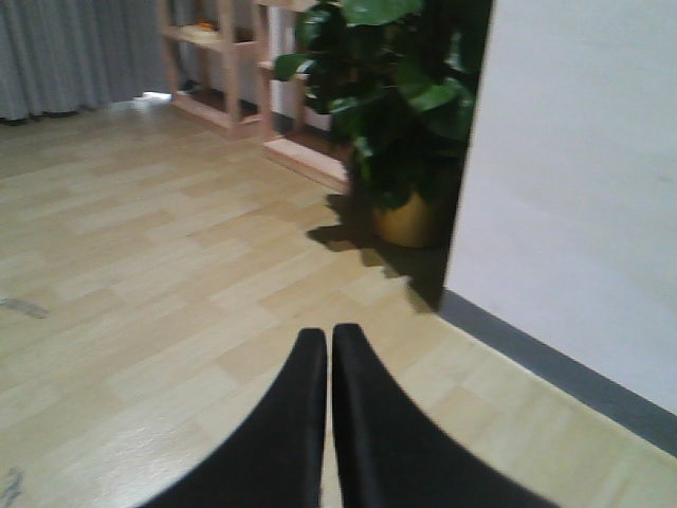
(1) Along the viewing direction, how far away is the surface at (18,185)?
A) 13.5m B) 2.3m C) 4.1m D) 7.5m
Solution: B)
(2) Which is farther out, the surface at (413,481) or the surface at (90,166)?
A) the surface at (413,481) B) the surface at (90,166)
Solution: B)
(3) From the camera's point of view, is the surface at (452,300) or the surface at (402,122) farther away?
A) the surface at (402,122) B) the surface at (452,300)
Solution: A)
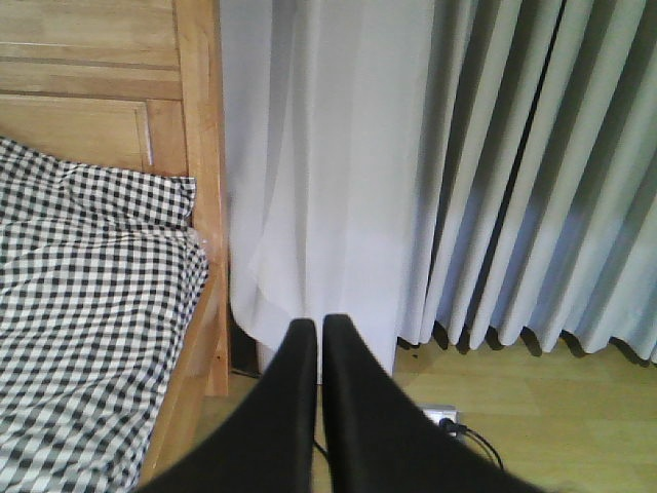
(4) Along the viewing direction, how far away is the surface at (156,214)?
A) 1.0m B) 0.4m C) 4.6m D) 2.1m
Solution: A)
(5) Which is farther out, the surface at (461,423) or the surface at (72,445)?
A) the surface at (72,445) B) the surface at (461,423)
Solution: B)
(6) From the camera's point of view, is the surface at (253,459) or the surface at (570,447) farther away?
A) the surface at (570,447) B) the surface at (253,459)
Solution: A)
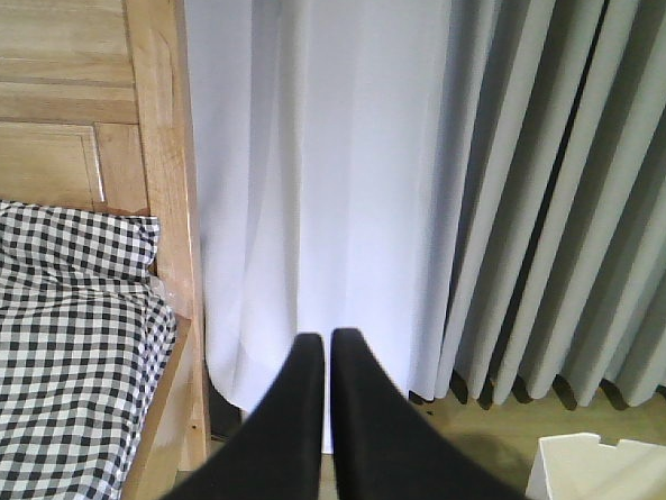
(7) Along the viewing direction, how far away is the surface at (649,291)?
A) 3.8m B) 2.2m C) 1.3m
Solution: C)
(8) Which is farther out, the surface at (33,132) or the surface at (511,147)?
A) the surface at (33,132) B) the surface at (511,147)
Solution: B)
(9) From the camera's point of view, is the surface at (33,56) or the surface at (585,321) farther away?
A) the surface at (33,56) B) the surface at (585,321)
Solution: B)
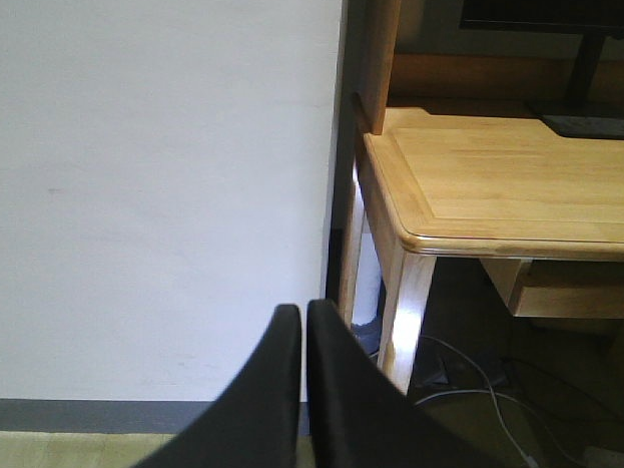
(10) Along the viewing direction, how far away is the surface at (367,117)?
A) 0.8m B) 0.5m
Solution: A)
(11) Which is farther out, the surface at (540,351) or the surface at (312,211)?
A) the surface at (312,211) B) the surface at (540,351)
Solution: B)
(12) From the camera's point of view, is the surface at (219,293) or the surface at (525,237) farther away?
A) the surface at (219,293) B) the surface at (525,237)
Solution: A)
